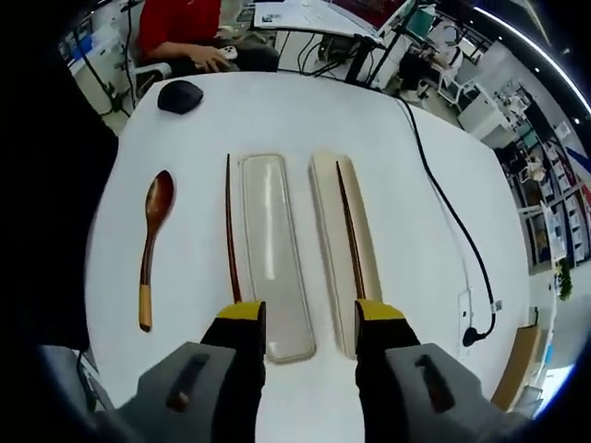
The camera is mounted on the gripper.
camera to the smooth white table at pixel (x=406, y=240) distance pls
24.1 centimetres.
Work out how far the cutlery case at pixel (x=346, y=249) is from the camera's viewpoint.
20.7 centimetres.
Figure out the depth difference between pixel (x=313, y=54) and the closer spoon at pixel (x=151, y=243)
131.4 centimetres.
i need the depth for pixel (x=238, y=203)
21.0 centimetres.
